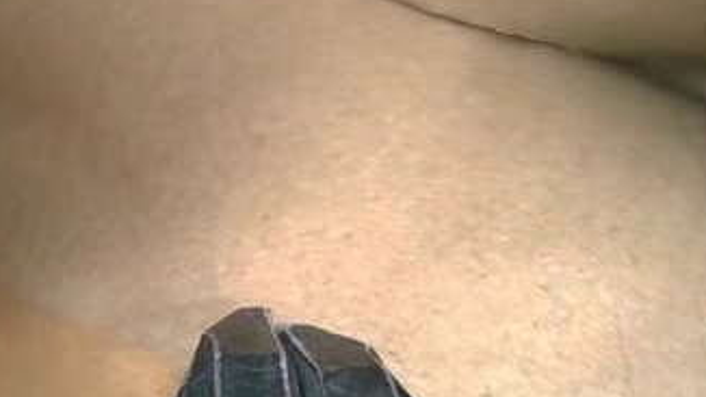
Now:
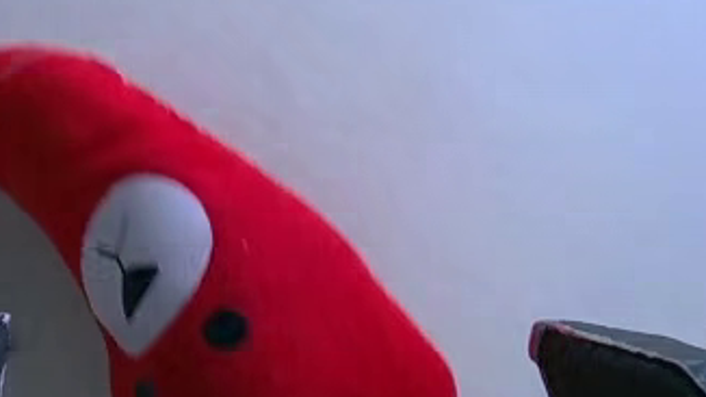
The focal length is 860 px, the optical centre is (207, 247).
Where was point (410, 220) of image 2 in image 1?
out of view
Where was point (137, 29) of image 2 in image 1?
out of view
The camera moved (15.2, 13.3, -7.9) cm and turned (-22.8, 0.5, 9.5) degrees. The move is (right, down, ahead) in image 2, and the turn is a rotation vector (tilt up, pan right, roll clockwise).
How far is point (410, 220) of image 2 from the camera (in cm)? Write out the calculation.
Same point in image 1: out of view, so can't triangulate
Estimated depth ≈ 15.5 cm
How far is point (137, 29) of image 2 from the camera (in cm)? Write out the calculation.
Same point in image 1: out of view, so can't triangulate
Estimated depth ≈ 16.2 cm
